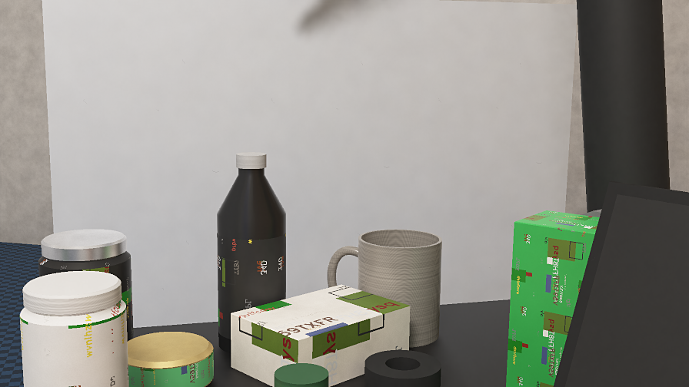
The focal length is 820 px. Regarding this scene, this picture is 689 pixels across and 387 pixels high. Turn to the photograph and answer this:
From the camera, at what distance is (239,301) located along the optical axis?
802 mm

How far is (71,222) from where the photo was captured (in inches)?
45.32

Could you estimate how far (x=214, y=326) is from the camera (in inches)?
35.22

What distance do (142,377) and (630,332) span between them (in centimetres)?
40.3

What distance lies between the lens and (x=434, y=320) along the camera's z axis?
0.853 metres

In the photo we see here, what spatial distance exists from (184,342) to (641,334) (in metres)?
0.408

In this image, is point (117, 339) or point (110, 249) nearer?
point (117, 339)

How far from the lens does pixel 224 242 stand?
80.0 centimetres

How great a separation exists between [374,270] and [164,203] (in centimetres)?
45.8

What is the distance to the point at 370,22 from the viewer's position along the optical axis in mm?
1218

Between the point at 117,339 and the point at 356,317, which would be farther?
the point at 356,317

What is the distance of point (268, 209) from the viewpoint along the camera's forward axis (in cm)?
79.8

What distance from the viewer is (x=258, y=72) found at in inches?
46.69

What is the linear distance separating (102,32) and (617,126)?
717mm

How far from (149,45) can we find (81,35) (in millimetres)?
90

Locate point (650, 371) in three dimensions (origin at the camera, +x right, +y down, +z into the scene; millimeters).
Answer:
(193, 112, 514)

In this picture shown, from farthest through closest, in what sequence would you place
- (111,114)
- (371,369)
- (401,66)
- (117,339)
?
1. (401,66)
2. (111,114)
3. (371,369)
4. (117,339)

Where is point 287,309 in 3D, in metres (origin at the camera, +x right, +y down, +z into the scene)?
(-0.055, 0.111, 0.784)

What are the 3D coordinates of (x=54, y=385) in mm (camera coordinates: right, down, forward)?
(-199, 132, 561)

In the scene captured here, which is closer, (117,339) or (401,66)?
(117,339)

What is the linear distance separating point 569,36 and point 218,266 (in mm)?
766

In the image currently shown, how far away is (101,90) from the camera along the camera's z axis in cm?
113.2

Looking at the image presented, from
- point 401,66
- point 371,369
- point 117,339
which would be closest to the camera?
point 117,339
